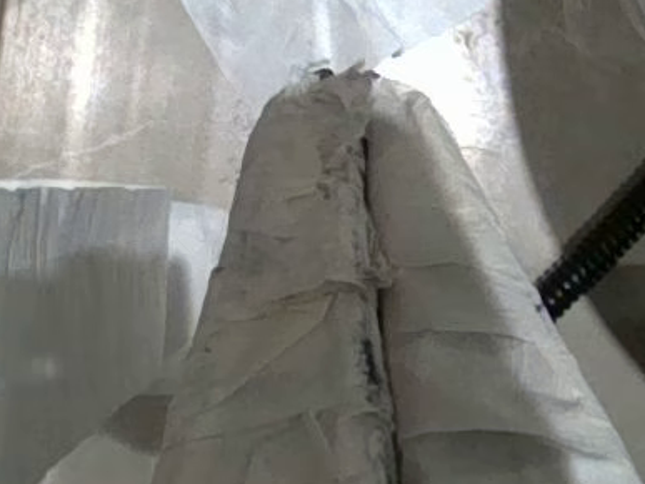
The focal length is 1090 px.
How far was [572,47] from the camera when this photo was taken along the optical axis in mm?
619

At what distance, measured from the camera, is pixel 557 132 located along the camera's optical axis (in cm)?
61.9

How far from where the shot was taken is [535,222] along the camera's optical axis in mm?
619

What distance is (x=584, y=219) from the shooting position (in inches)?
24.44

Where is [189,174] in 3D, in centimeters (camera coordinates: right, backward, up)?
(-7.5, -60.9, 3.8)

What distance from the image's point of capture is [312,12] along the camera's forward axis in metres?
0.602

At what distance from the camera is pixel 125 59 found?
1.983ft

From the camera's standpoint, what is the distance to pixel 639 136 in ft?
2.044

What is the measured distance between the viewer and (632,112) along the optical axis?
623 millimetres

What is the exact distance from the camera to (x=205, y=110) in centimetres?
60.7
